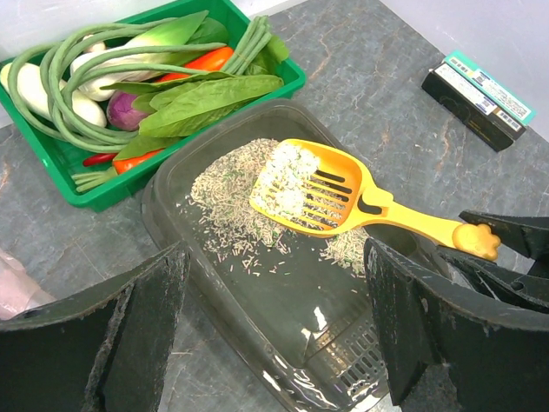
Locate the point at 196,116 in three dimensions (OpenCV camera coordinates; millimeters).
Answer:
(-96, -112, 424)

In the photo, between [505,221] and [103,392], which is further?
[505,221]

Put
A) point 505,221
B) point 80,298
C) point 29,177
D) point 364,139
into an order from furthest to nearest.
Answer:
point 364,139 → point 29,177 → point 505,221 → point 80,298

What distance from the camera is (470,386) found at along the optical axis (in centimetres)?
6.8

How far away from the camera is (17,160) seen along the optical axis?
1.523ft

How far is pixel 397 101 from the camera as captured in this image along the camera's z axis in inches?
23.97

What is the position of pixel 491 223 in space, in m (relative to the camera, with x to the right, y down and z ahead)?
(0.203, 0.017, 0.313)

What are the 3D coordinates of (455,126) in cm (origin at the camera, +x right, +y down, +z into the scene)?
(32.6, -14.3, 60.3)

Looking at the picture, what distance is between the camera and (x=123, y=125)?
451 mm

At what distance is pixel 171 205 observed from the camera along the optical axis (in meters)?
0.36

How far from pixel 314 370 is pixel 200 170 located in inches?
11.17

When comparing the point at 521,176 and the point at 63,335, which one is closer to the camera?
the point at 63,335

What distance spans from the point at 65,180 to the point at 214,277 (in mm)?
219

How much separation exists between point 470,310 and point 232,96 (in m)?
0.43

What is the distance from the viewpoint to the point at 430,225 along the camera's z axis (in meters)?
0.32

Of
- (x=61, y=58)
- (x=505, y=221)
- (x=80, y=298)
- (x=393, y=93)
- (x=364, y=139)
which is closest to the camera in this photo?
(x=80, y=298)

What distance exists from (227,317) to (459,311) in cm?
29.4

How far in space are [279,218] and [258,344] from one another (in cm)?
12.3

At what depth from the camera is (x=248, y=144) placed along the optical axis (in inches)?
19.60

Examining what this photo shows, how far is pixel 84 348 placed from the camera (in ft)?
0.23

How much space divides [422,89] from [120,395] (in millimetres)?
684

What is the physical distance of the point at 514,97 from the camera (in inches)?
23.47

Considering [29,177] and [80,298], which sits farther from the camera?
[29,177]
